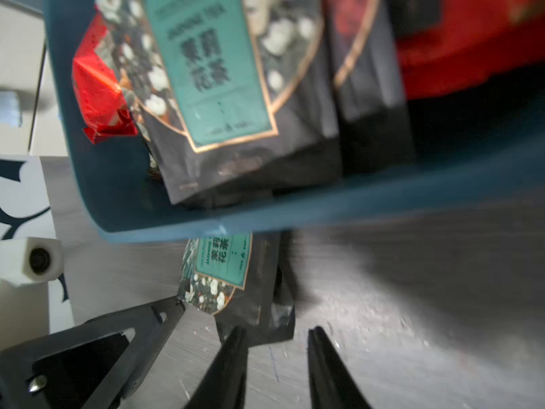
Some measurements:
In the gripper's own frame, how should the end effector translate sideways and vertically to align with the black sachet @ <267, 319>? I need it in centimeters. 1.0 centimeters to the left, then 2.3 centimeters down.
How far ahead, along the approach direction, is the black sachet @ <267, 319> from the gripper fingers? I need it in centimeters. 2.6 centimeters.
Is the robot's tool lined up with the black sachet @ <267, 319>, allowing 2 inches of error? Yes.
